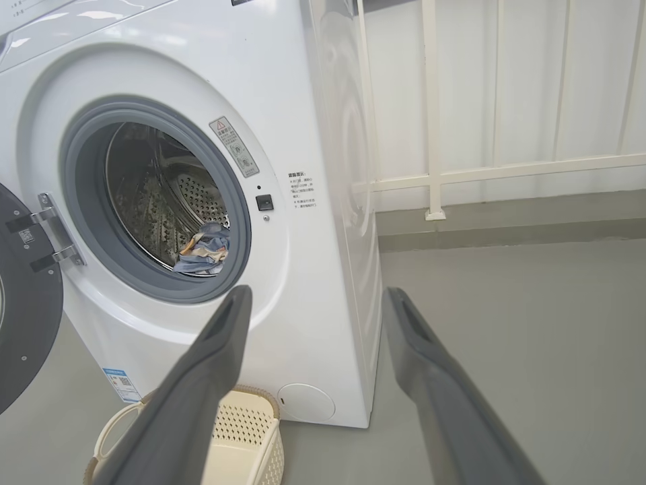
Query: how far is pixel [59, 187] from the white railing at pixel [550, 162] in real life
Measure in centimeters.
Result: 129.0 cm
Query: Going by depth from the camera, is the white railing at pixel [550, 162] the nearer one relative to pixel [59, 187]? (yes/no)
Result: no
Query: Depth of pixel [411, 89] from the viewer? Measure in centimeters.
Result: 106.7 cm
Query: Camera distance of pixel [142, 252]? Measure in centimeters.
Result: 59.7 cm
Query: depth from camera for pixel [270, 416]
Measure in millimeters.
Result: 515 mm
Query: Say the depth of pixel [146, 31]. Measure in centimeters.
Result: 35.0 cm
